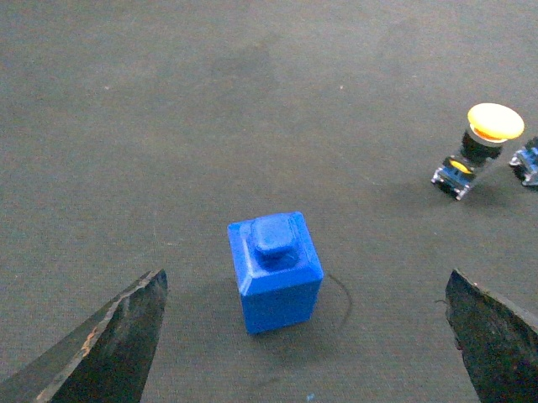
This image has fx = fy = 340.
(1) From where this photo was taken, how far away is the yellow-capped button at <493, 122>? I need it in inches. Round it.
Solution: roughly 10in
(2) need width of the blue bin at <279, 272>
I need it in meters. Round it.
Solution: roughly 0.04m
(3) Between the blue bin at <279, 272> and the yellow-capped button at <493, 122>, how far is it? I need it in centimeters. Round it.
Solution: roughly 21cm
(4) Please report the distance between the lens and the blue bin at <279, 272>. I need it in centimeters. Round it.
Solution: roughly 18cm
